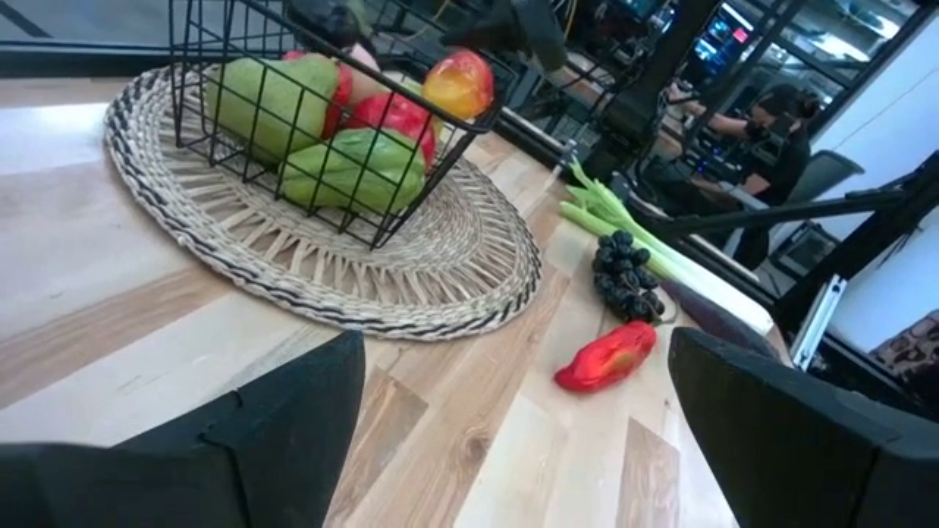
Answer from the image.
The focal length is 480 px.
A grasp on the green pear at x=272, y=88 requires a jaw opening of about 9.3 centimetres.
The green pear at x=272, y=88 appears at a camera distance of 33.5 centimetres.
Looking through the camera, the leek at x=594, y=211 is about 65.4 centimetres away.
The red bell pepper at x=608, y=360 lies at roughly 35.7 centimetres from the camera.
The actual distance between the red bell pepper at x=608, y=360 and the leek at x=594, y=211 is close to 33.8 centimetres.
